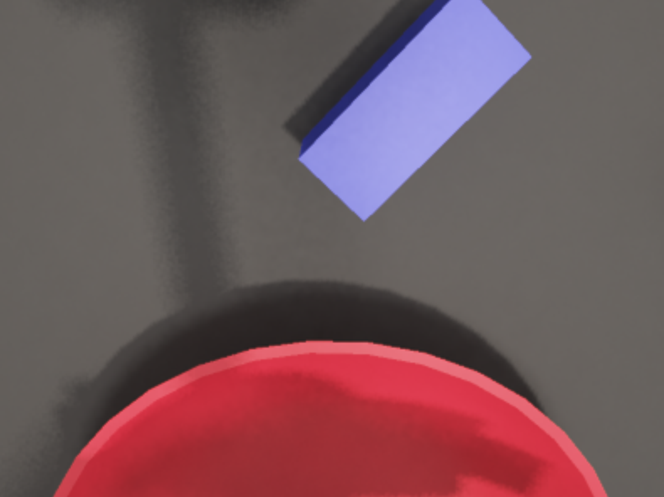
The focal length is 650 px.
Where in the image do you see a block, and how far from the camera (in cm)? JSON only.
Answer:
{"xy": [412, 99], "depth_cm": 14.4}

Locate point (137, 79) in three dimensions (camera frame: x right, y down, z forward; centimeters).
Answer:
(-5.2, -4.5, 17.2)

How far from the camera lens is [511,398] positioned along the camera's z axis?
6.36 inches

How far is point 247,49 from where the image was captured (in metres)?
0.17

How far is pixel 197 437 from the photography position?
19.3 cm

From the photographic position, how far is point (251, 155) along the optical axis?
0.586 ft

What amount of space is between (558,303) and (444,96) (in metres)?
0.08

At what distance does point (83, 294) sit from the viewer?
0.623 ft

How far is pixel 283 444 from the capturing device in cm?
20.1

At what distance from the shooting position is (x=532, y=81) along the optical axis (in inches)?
6.85

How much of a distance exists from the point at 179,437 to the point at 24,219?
0.08 metres

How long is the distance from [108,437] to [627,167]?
0.15 metres

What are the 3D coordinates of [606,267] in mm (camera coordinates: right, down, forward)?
(79, 6, 190)

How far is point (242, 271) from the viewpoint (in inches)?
7.42
